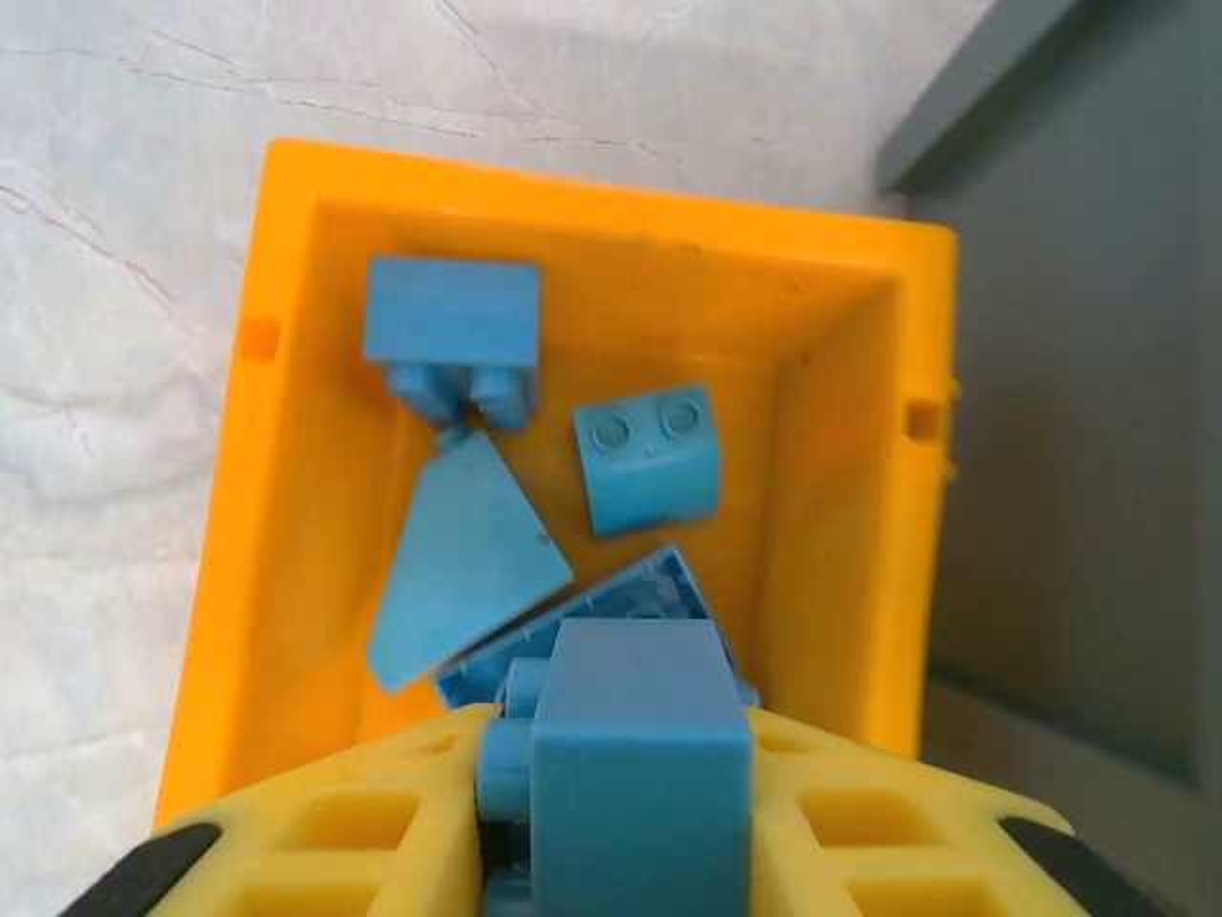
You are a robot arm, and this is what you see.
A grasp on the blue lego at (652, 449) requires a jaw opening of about 31 millimeters.
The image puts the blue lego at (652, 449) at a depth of 169 millimeters.
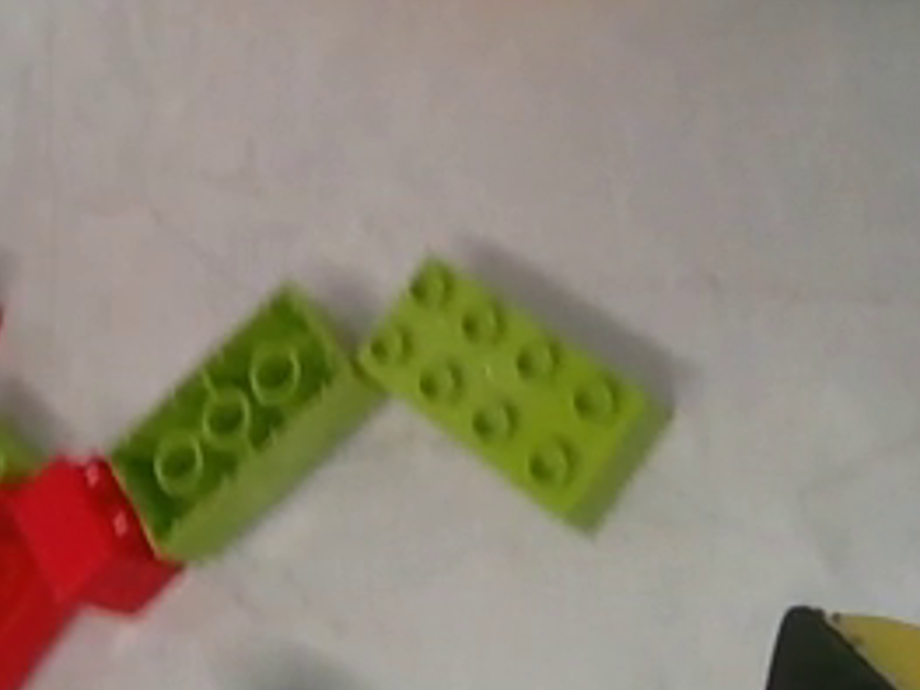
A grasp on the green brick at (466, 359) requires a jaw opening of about 30 millimeters.
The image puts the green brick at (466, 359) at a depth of 303 millimeters.
